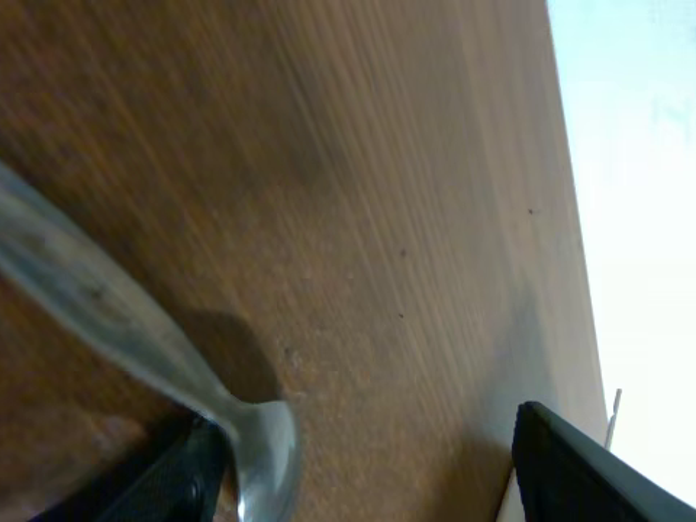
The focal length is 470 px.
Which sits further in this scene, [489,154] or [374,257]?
[489,154]

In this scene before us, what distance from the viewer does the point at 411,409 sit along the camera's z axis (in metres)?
0.163

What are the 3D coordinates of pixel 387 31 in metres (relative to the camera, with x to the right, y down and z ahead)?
(0.013, -0.075, 0.152)

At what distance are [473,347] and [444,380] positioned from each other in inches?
1.11

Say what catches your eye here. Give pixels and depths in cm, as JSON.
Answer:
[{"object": "metal utensil", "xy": [96, 297], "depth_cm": 8.1}]

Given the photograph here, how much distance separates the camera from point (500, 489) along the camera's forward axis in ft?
0.748

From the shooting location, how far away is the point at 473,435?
20.4 cm

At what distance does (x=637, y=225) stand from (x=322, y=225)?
30.7 cm

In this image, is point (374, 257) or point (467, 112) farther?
point (467, 112)

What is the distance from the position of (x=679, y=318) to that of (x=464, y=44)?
0.306 metres

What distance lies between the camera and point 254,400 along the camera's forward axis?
110 mm

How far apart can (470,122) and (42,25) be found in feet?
0.530

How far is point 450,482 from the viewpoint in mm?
187

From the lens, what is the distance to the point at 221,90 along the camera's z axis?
0.338 feet

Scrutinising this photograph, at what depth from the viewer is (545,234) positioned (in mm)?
287

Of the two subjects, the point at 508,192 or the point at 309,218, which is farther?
the point at 508,192

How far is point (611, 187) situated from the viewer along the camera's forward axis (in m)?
0.334

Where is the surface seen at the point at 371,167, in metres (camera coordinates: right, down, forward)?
(0.008, -0.029, 0.145)
